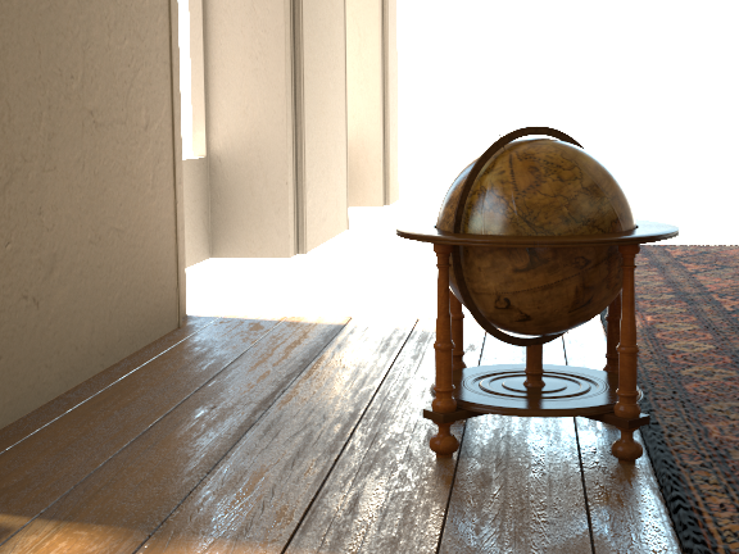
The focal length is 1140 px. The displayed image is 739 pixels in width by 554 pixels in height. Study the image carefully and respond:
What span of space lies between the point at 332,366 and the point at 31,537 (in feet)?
10.0

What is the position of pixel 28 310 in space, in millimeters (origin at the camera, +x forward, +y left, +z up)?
(5846, 1765, -176)

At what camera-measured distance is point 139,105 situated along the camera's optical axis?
24.5 ft

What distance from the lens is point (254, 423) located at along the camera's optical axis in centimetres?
565

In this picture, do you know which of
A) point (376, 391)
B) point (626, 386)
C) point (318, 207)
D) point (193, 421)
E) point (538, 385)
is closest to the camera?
point (626, 386)

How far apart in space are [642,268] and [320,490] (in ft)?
23.7

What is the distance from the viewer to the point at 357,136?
2027cm

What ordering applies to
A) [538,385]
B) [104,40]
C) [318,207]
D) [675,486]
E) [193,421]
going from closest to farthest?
[675,486] → [538,385] → [193,421] → [104,40] → [318,207]

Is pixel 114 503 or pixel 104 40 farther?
pixel 104 40

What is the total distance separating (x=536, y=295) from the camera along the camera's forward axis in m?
4.91

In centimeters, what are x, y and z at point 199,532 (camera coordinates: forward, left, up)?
(412, 62, -92)

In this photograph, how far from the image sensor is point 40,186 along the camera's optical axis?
19.6 feet

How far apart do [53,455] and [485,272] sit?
210cm

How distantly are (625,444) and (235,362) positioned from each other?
9.56 feet

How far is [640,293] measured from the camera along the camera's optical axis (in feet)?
31.6

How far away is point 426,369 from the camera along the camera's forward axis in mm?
6844

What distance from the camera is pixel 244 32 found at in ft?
40.6

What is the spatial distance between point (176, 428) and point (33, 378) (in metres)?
0.93

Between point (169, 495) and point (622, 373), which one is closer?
point (169, 495)

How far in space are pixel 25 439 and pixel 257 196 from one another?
741 cm

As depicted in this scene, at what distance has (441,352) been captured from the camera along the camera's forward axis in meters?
4.97

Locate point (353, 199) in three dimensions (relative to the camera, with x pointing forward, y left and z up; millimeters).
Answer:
(20419, 292, 1399)

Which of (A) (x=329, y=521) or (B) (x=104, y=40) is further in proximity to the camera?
(B) (x=104, y=40)
